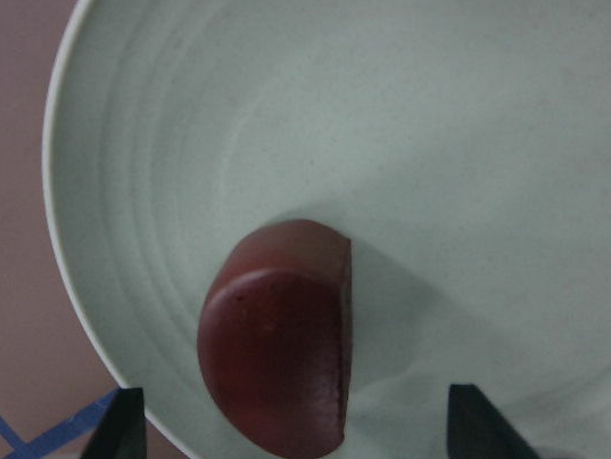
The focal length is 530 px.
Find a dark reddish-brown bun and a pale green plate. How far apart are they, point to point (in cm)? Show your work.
Dark reddish-brown bun: pixel (285, 337), depth ≈ 12.9 cm
Pale green plate: pixel (397, 109), depth ≈ 13.7 cm
Gap across the image ≈ 6.5 cm
Depth gap = 13.7 - 12.9 = 0.8 cm
Distance = sqrt(gap across the image^2 + depth gap^2) = sqrt(6.5^2 + 0.8^2) = 6.5 cm
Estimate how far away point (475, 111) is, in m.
0.131
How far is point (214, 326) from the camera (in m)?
0.136
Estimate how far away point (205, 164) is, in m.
0.158
